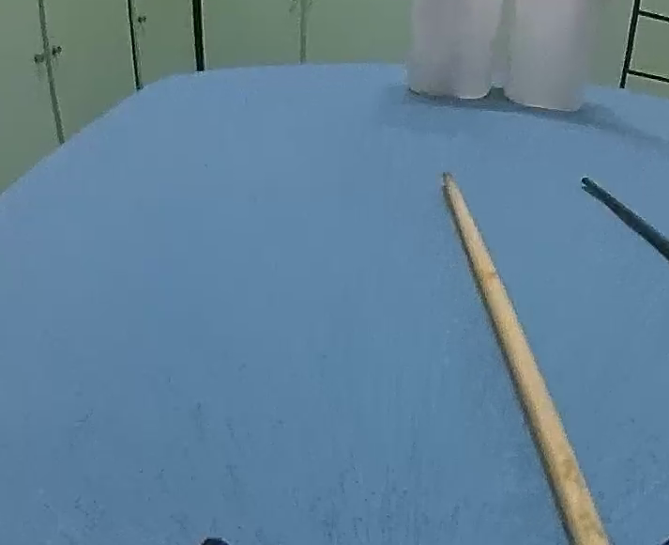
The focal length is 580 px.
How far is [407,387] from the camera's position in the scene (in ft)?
0.530

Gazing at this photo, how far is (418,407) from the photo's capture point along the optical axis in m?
0.155

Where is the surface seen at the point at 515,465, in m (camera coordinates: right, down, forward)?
(0.045, 0.048, 0.134)

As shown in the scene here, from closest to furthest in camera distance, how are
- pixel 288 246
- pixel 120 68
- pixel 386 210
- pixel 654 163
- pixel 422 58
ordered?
1. pixel 288 246
2. pixel 386 210
3. pixel 654 163
4. pixel 422 58
5. pixel 120 68

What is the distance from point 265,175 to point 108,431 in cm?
18.0

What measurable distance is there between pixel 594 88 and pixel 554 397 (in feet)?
1.477

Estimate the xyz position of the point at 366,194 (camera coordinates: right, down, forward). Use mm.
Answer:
(14, -38, 276)

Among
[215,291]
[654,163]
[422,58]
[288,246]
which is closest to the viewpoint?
[215,291]

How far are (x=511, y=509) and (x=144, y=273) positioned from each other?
0.169m

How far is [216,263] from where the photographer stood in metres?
0.229

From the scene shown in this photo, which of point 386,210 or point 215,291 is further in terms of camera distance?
point 386,210

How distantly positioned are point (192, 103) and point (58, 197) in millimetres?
176

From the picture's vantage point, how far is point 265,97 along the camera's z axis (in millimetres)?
454

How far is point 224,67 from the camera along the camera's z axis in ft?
7.700

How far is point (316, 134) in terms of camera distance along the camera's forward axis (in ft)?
1.184

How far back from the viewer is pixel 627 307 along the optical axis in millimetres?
191

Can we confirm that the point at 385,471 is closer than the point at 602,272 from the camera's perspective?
Yes

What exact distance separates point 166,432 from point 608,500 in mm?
120

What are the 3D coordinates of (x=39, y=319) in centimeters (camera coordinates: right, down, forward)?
(-11.8, 1.3, 20.8)

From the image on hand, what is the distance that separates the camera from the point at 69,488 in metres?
0.138

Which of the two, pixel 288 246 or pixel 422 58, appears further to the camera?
pixel 422 58

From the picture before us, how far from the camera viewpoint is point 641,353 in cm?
16.8

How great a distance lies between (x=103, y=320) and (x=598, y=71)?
2092 mm
